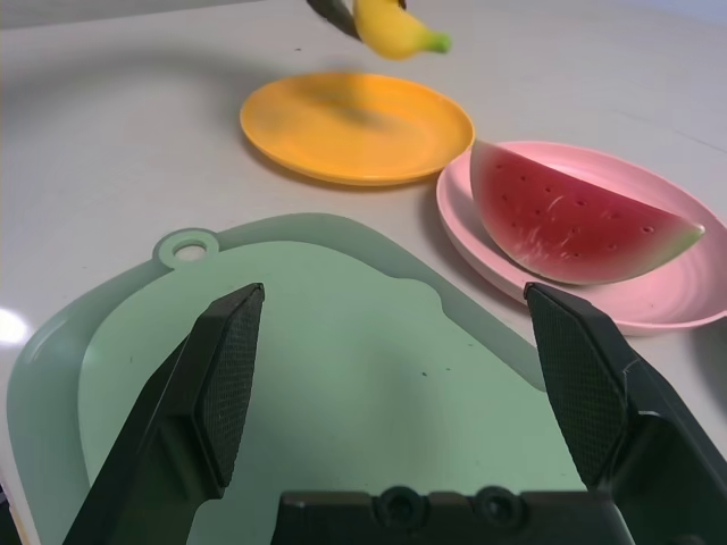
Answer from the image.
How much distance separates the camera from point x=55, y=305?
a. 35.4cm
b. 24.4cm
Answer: b.
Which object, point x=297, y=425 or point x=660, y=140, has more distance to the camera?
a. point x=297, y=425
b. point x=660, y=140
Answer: b.
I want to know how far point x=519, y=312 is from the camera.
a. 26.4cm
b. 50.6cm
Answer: a.
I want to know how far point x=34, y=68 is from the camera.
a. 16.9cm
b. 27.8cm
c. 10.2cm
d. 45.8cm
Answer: d.
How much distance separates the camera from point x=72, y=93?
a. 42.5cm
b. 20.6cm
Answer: a.
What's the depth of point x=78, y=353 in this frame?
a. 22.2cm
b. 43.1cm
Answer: a.
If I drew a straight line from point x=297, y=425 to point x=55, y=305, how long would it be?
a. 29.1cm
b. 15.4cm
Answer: b.
